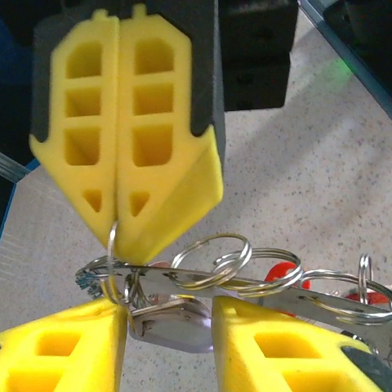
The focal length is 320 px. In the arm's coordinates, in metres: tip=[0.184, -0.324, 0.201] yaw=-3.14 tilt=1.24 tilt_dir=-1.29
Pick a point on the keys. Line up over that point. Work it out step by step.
Keys: at (172, 328)
Spot straight below the gripper: (176, 315)
Error right in the picture: about -0.007 m
Error up in the picture: about -0.001 m
Picture right, in the arm's axes = (cos(yaw), sin(yaw)) = (cos(-3.14), sin(-3.14)) = (-1.000, -0.002)
Picture up, in the arm's axes = (-sin(yaw), cos(yaw)) = (0.002, -1.000)
Move = error right * picture right + error up * picture up = -0.007 * (-1.000, -0.002) + (-0.001) * (0.002, -1.000) = (0.007, 0.001) m
Goal = tip + move = (0.184, -0.324) + (0.007, 0.001) = (0.191, -0.323) m
Length of the move = sqrt(0.007^2 + 0.001^2) = 0.007 m
Lined up to begin with (within 0.02 m)? 0.007 < 0.02, so yes
